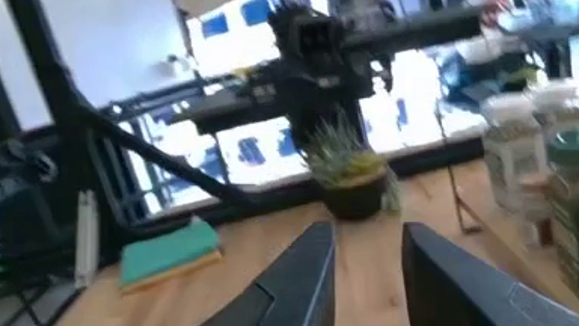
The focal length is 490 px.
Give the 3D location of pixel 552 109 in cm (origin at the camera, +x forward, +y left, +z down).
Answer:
(41.3, -23.2, -4.7)

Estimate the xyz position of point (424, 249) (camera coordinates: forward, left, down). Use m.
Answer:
(0.087, -0.024, 0.016)

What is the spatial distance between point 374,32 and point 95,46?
2.262 m

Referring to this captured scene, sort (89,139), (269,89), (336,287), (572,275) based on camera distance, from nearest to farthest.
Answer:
(572,275)
(336,287)
(269,89)
(89,139)

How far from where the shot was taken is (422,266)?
0.086m

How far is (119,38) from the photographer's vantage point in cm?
268.4

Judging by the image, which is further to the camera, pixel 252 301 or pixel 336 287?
pixel 336 287

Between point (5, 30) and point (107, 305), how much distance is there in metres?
2.116

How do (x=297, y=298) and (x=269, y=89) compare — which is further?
(x=269, y=89)

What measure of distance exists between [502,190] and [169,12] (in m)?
2.820

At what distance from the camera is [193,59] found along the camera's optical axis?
3.073 meters

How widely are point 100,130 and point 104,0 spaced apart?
2.145 metres

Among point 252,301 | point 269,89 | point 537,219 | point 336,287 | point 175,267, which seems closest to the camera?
point 252,301

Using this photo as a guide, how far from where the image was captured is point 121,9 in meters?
2.702

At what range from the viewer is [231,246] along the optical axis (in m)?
0.694

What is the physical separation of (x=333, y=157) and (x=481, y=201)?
8.45 inches

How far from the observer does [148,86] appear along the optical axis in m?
2.817

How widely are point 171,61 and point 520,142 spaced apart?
274.3 centimetres

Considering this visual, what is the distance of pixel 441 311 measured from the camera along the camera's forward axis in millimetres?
78

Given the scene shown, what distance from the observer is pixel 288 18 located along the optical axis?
2.076 feet

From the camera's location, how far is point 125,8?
272.8 centimetres

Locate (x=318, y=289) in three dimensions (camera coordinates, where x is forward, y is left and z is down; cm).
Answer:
(7.3, -0.5, 1.9)

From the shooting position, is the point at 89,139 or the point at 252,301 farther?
the point at 89,139
